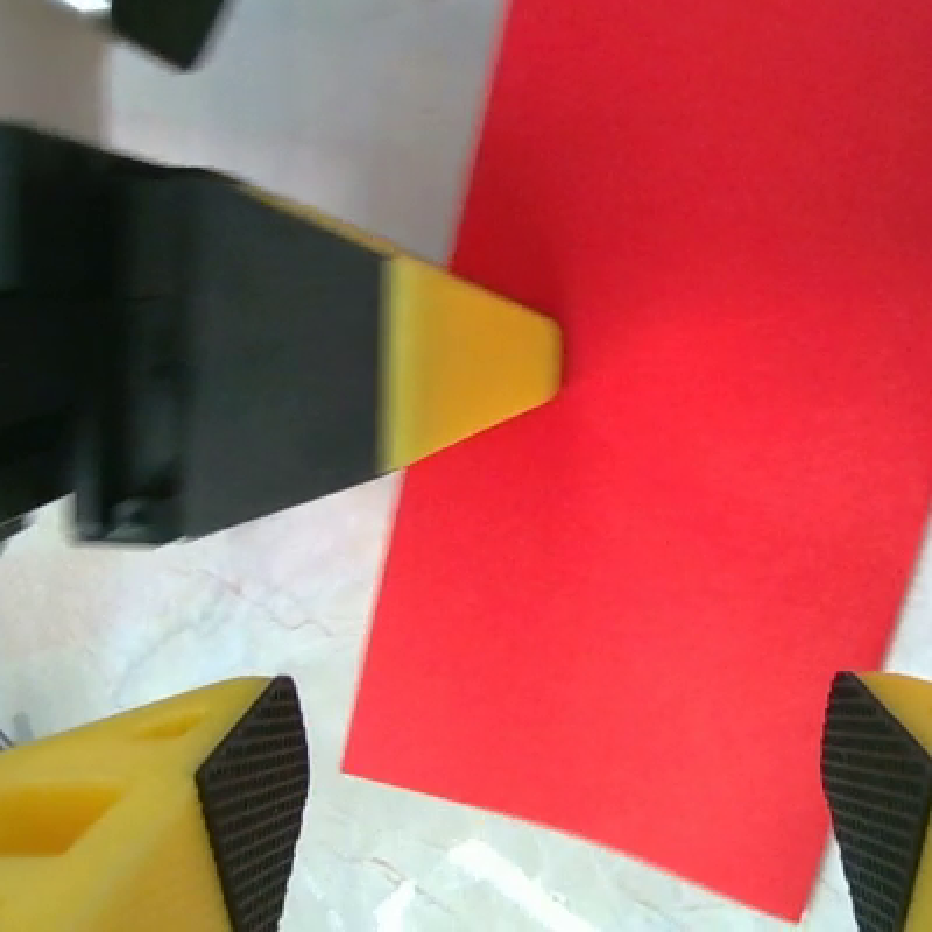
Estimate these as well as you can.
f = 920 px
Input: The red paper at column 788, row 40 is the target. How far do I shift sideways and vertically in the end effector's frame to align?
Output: Right by 4.2 cm, up by 5.4 cm
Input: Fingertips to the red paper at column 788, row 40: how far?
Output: Roughly 12.8 cm
